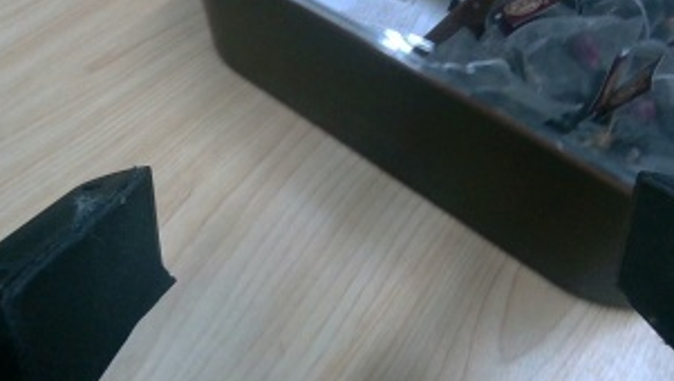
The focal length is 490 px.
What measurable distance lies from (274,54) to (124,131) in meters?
0.08

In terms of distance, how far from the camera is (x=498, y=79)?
6.49 inches

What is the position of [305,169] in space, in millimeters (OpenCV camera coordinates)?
(-13, -9, 206)

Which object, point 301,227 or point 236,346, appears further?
point 301,227

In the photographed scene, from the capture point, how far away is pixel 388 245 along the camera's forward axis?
0.19m

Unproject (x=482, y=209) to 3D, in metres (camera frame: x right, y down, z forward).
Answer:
(0.053, 0.007, 0.175)

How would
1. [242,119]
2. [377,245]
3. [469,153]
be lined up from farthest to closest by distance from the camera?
[242,119], [377,245], [469,153]

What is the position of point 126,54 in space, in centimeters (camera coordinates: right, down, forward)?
(-10.6, -6.8, 24.2)

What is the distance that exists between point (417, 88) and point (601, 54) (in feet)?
0.22

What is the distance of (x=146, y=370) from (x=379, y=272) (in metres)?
0.09

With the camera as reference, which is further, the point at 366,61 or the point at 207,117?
the point at 207,117

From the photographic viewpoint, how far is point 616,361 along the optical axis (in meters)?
0.17

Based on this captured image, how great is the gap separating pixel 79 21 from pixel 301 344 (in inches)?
8.20

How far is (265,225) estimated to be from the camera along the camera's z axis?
0.19 m

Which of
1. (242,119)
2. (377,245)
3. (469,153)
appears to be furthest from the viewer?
(242,119)

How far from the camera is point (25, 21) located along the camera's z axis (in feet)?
0.84

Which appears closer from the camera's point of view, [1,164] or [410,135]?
[410,135]

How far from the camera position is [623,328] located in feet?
0.56

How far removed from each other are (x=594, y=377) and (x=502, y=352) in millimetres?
31

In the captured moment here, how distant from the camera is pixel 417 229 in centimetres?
19.1

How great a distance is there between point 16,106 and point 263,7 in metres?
0.13

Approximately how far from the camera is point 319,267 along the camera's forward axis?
0.18 m

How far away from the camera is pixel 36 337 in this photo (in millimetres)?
61
